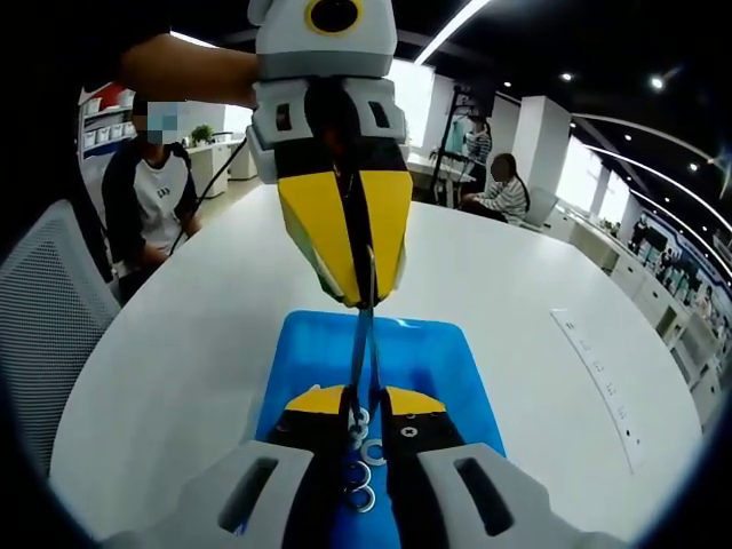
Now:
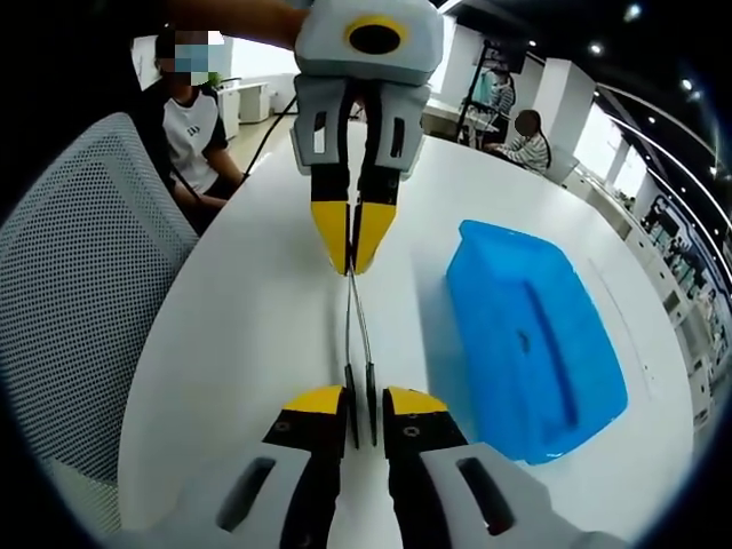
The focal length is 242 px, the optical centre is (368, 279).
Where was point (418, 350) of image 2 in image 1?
[239, 441]
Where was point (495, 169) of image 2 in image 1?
[446, 224]
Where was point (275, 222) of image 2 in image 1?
[173, 303]
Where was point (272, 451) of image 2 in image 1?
on the gripper
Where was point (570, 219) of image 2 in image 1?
[534, 266]
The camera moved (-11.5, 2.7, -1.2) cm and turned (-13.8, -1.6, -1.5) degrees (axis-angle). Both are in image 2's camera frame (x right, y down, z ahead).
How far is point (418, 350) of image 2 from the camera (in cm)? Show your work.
Match in image 1: (239, 441)
Lens distortion: too large to triangulate
Depth ~ 15.1 cm
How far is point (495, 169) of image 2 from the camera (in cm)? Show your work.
Match in image 1: (446, 224)
Lens distortion: too large to triangulate
Depth ~ 49.6 cm
